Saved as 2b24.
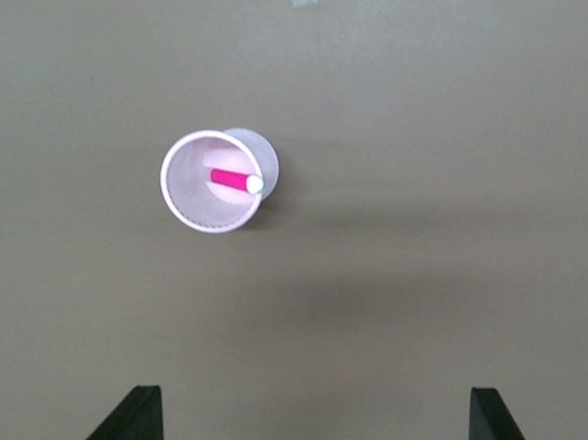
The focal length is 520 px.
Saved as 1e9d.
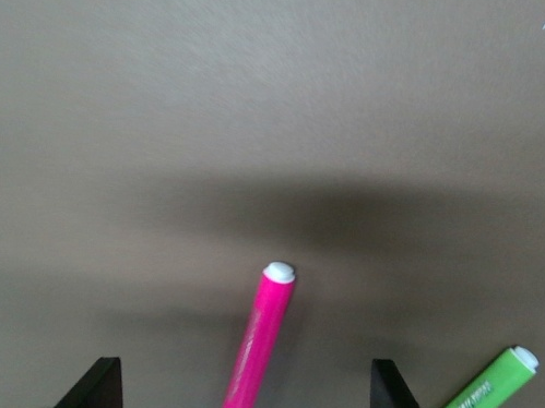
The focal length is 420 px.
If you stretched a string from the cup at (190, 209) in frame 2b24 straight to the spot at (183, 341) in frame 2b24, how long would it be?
approximately 192 mm
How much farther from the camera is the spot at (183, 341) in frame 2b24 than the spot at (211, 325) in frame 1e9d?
394 mm
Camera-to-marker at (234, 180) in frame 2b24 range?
approximately 488 mm
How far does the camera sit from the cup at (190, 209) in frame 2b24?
approximately 492 mm
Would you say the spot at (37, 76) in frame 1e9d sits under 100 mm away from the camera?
no
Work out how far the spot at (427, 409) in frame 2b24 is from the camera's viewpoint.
approximately 591 mm
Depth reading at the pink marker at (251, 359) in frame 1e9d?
approximately 212 mm
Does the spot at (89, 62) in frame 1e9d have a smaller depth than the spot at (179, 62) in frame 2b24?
yes
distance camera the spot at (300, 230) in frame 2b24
approximately 561 mm
